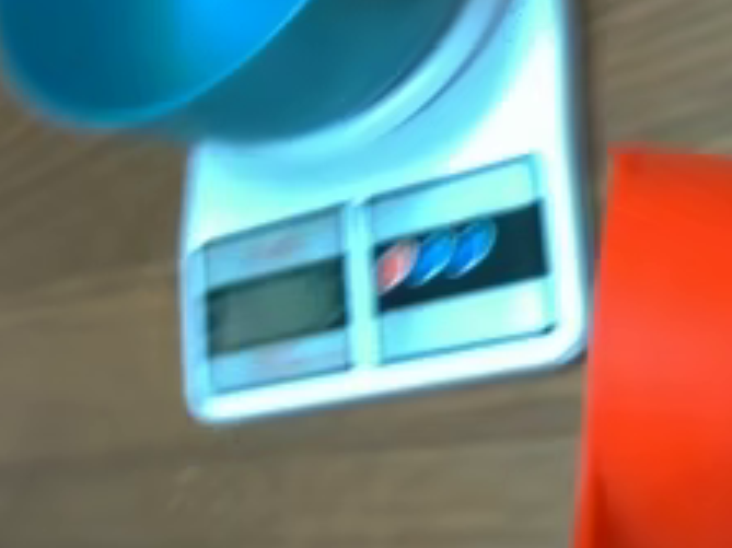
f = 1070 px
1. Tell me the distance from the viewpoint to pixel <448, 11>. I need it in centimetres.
32.4 centimetres from the camera.
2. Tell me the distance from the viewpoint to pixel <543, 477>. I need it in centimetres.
31.3 centimetres from the camera.
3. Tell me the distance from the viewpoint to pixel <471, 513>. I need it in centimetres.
32.6 centimetres from the camera.
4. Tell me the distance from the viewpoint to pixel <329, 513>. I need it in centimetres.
36.0 centimetres from the camera.
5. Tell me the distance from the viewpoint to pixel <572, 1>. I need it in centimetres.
34.5 centimetres from the camera.
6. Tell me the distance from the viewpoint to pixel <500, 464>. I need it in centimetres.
32.4 centimetres from the camera.
